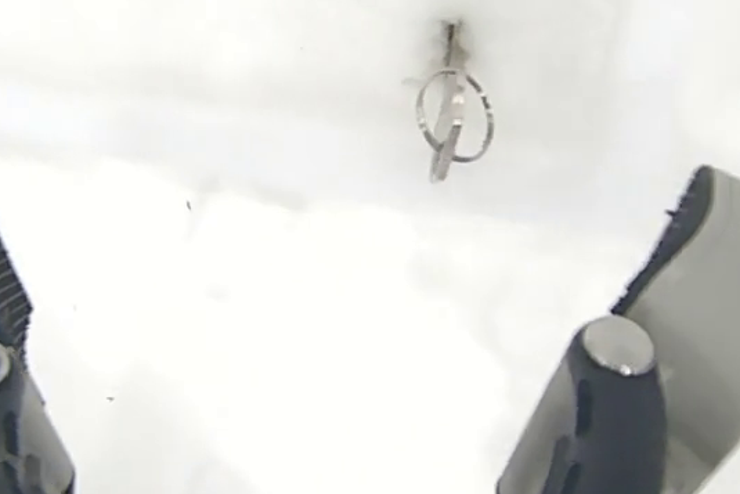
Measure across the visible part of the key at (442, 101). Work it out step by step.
Real size: about 1.7 cm
Edge pixels: (415, 108), (485, 91)
Size in pixels = sqrt((485 - 415)^2 + (108 - 91)^2) = 72 px
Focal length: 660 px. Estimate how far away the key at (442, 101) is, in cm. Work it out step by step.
Distance from the camera = focal length * real size / size in pixels = 660 * 1.7 / 72 = 15.6 cm
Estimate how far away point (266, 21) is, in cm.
16.1
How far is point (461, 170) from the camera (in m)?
0.197
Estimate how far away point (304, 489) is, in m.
0.278
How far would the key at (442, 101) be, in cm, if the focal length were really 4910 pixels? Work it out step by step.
Distance from the camera = focal length * real size / size in pixels = 4910 * 1.7 / 72 = 115.9 cm
